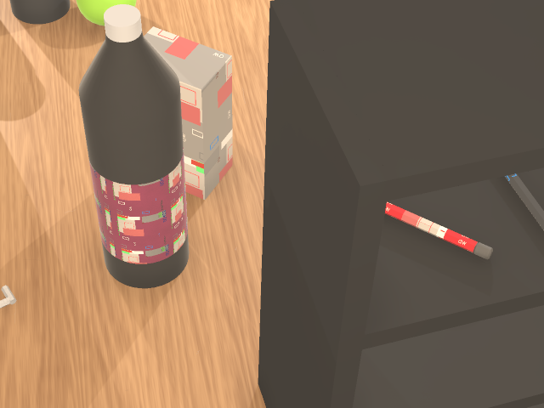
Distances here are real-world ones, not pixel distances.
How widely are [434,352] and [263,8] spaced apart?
0.675 m

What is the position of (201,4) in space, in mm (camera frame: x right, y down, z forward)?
(-93, -264, 1346)

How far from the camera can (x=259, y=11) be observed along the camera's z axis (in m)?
1.340

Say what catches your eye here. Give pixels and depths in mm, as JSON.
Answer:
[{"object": "pencil", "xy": [439, 231], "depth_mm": 687}]

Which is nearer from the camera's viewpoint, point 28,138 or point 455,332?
point 455,332

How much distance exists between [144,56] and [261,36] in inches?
18.69

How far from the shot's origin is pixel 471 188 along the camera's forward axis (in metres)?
0.725

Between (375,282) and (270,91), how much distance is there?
14.4cm

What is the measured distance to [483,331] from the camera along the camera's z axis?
0.815 meters

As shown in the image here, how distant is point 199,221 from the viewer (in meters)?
1.094

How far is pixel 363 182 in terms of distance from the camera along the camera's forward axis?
530mm

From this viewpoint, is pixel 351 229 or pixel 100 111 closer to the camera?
pixel 351 229

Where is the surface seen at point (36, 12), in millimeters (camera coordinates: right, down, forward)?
(-300, -244, 1296)

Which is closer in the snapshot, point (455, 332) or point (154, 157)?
point (455, 332)

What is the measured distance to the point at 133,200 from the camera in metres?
0.933

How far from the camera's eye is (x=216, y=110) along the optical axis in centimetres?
104.7

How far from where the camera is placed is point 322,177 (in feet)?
1.951

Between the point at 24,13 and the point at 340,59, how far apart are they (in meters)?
0.805
